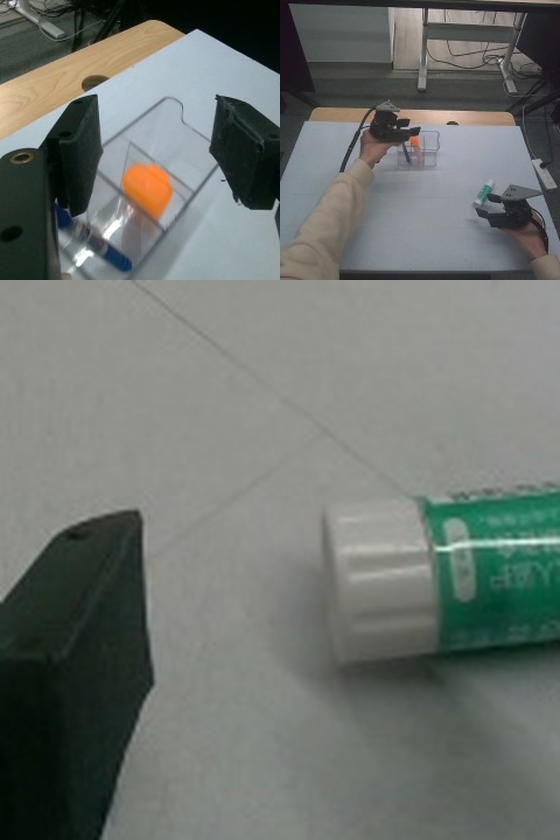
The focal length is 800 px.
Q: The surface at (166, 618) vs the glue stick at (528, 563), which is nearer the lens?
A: glue stick at (528, 563)
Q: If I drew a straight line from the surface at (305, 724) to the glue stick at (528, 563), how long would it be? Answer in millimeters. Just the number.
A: 44
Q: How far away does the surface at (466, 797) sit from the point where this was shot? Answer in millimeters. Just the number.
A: 123
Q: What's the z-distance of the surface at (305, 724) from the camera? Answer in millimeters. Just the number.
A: 130
